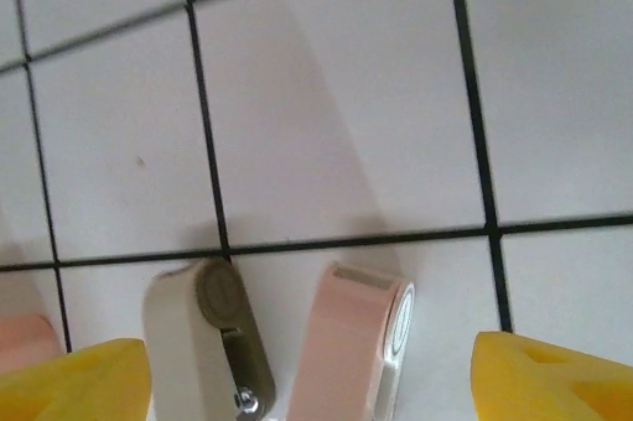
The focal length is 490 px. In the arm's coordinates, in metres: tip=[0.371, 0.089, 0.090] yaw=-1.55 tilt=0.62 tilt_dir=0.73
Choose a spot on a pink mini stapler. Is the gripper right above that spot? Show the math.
Pink mini stapler: at (347, 362)
Spot straight below the gripper: (384, 298)
Gap right in the image ≈ -0.008 m
Gap up in the image ≈ -0.018 m
Image right, in the arm's axes = (cos(yaw), sin(yaw)) = (cos(-1.55), sin(-1.55)) = (0.021, -1.000)
Image up, in the arm's axes = (-sin(yaw), cos(yaw)) = (1.000, 0.021)
Move = gap right × image right + gap up × image up = -0.008 × (0.021, -1.000) + (-0.018) × (1.000, 0.021) = (-0.018, 0.008) m
Goal = tip + move = (0.371, 0.089) + (-0.018, 0.008) = (0.353, 0.097) m
Distance to move = √((-0.018)² + 0.008²) = 0.01970 m
Lined up (within 0.02 m)? 0.01970 < 0.02, so yes
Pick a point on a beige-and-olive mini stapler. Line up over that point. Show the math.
Beige-and-olive mini stapler: at (205, 368)
Spot straight below the gripper: (384, 298)
Gap right in the image ≈ -0.061 m
Gap up in the image ≈ -0.028 m
Image right, in the arm's axes = (cos(yaw), sin(yaw)) = (cos(-1.55), sin(-1.55)) = (0.021, -1.000)
Image up, in the arm's axes = (-sin(yaw), cos(yaw)) = (1.000, 0.021)
Move = gap right × image right + gap up × image up = -0.061 × (0.021, -1.000) + (-0.028) × (1.000, 0.021) = (-0.029, 0.060) m
Goal = tip + move = (0.371, 0.089) + (-0.029, 0.060) = (0.342, 0.149) m
Distance to move = √((-0.029)² + 0.060²) = 0.067 m
Lined up to begin with (within 0.02 m)? 0.067 ≥ 0.02, so no
